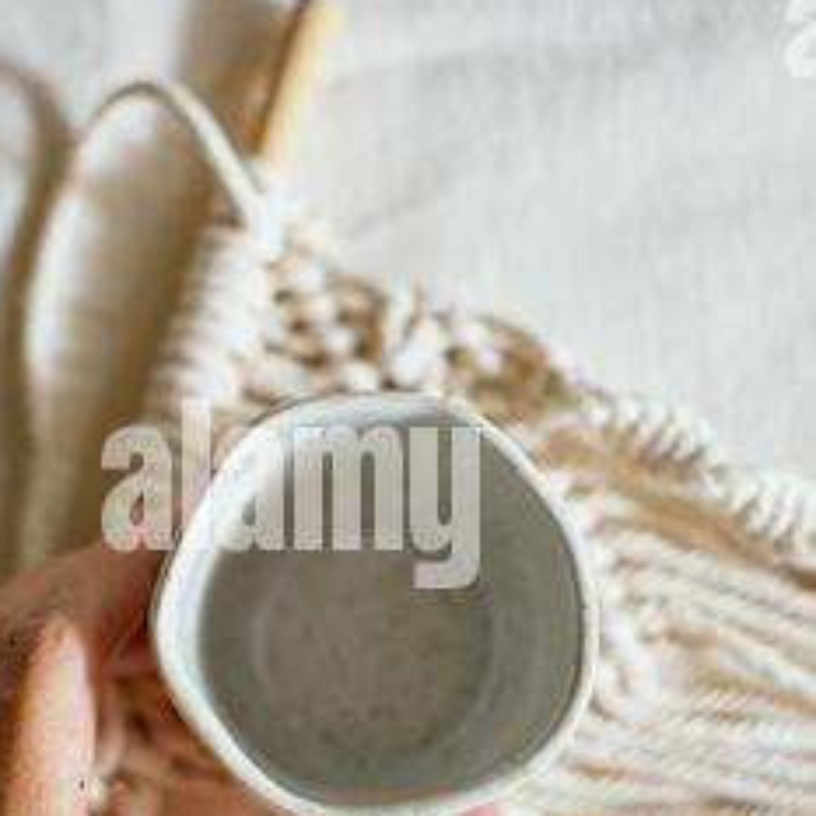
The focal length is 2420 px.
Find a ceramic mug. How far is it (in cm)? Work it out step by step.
Position in the image: (369, 625)
Opposite edges: (155, 597), (593, 646)
Span in pixels = √((593 - 155)² + (646 - 597)²) = 441 px
True span ≈ 8.2 cm
Distance = focal length · true span / span in pixels = 2420 · 8.2 / 441 = 45.0 cm
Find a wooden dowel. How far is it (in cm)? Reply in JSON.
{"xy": [295, 78], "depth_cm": 50.1}
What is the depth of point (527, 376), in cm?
48.3
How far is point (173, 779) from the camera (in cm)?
48.2
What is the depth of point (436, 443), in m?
0.42
